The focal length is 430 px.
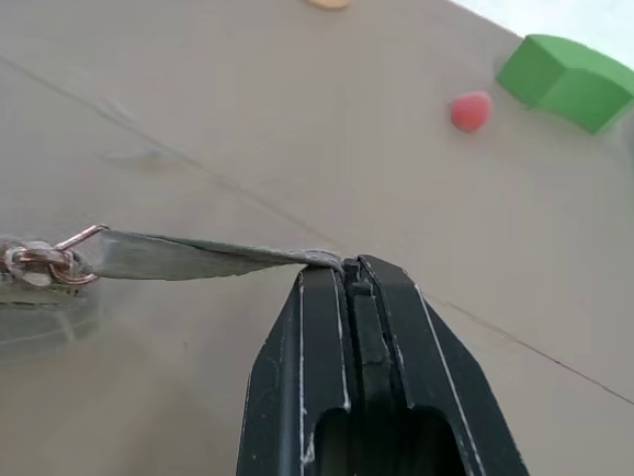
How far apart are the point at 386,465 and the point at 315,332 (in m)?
0.021

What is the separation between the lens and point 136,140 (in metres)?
0.249

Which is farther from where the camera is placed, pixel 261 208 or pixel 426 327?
pixel 261 208

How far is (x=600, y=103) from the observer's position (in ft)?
1.367

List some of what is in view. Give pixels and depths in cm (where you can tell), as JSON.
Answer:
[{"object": "grey zipper pull strap", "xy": [208, 257], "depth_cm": 8.9}, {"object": "small metal ring", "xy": [48, 261]}]

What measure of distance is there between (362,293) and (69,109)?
0.245m

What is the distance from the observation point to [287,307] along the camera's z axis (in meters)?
0.075

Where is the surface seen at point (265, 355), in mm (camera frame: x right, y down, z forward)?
(-8, 18, 65)

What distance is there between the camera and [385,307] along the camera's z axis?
0.073m

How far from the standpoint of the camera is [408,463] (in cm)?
6.1

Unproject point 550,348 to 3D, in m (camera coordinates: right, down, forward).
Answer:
(0.134, 0.063, 0.253)

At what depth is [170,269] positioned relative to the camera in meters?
0.091

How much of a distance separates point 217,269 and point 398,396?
4.8cm

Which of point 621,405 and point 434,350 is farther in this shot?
point 621,405

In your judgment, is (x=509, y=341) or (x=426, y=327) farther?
(x=509, y=341)

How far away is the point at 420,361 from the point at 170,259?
0.055 meters

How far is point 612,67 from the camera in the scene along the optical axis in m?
0.412

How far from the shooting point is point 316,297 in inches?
2.95
